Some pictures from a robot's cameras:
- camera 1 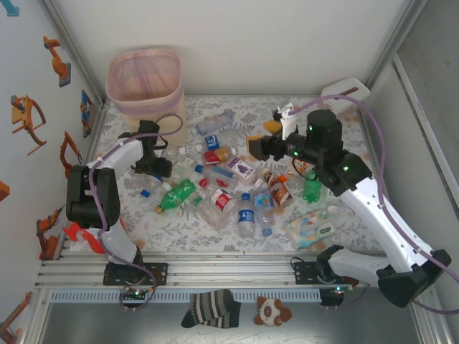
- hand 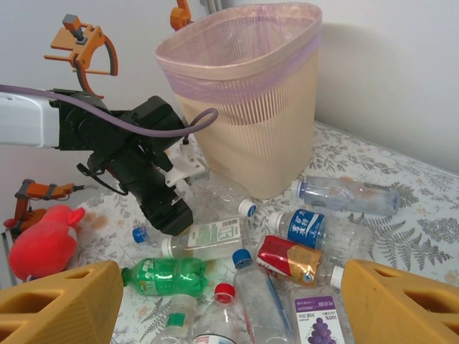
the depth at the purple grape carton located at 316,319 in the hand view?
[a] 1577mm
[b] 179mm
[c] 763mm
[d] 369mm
d

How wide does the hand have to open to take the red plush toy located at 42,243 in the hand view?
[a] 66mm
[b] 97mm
b

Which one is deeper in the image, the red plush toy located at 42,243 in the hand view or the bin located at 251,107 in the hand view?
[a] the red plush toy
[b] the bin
a

